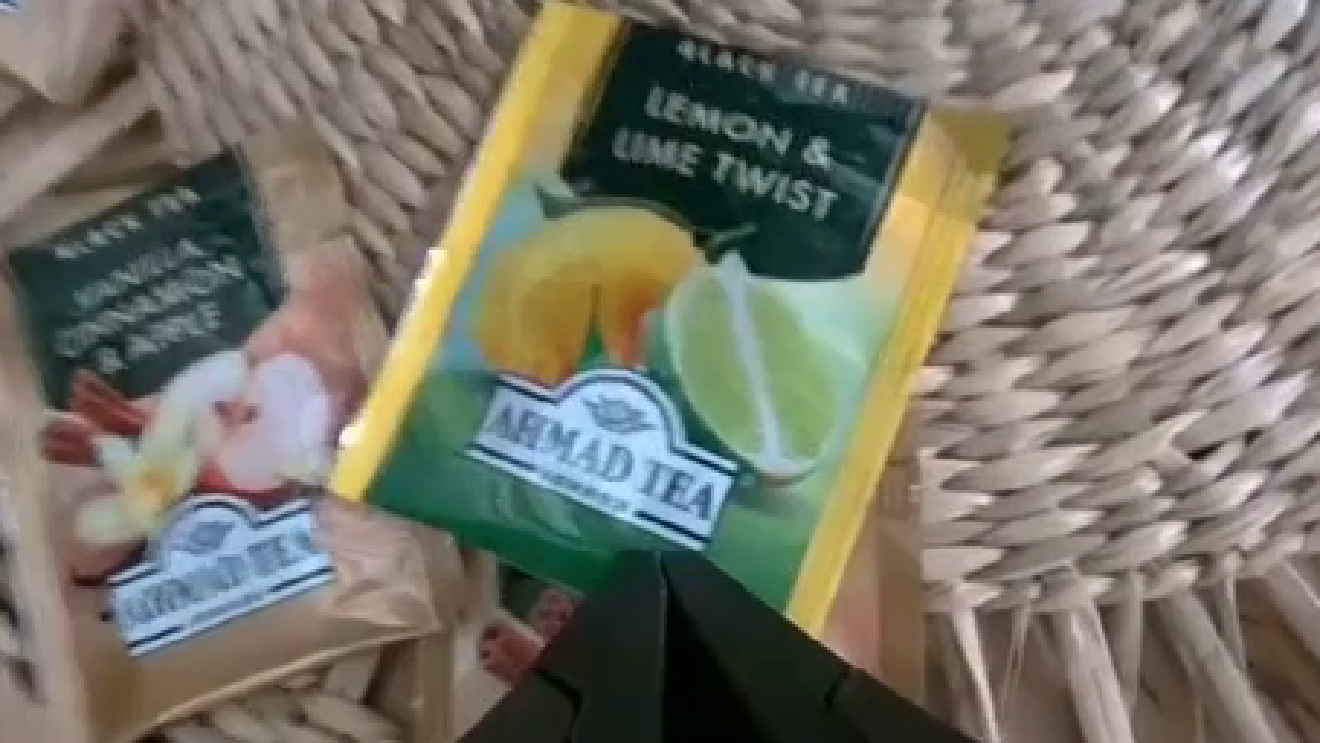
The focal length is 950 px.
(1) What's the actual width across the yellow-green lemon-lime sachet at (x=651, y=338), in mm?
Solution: 65 millimeters
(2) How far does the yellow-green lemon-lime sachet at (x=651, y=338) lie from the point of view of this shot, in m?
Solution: 0.122 meters
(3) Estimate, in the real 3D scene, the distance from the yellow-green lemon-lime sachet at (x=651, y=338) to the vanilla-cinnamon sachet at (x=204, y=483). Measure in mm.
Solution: 65 millimeters
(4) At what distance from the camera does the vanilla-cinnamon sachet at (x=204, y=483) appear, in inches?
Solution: 5.2 inches
